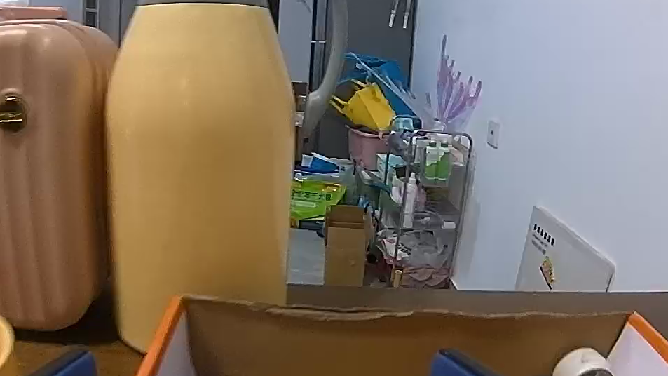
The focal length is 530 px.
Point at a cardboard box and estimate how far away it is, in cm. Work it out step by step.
Location: (348, 223)
Edges: (325, 245), (368, 245)
Size in pixels = 368 - 325 = 43 px
Actual size ≈ 17.3 cm
Distance = focal length * actual size / size in pixels = 530 * 17.3 / 43 = 213.2 cm
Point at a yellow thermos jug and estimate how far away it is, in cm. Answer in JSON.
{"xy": [200, 112], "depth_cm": 32.7}
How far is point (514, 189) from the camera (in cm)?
153.4
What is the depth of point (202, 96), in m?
0.325
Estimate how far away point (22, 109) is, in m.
0.315
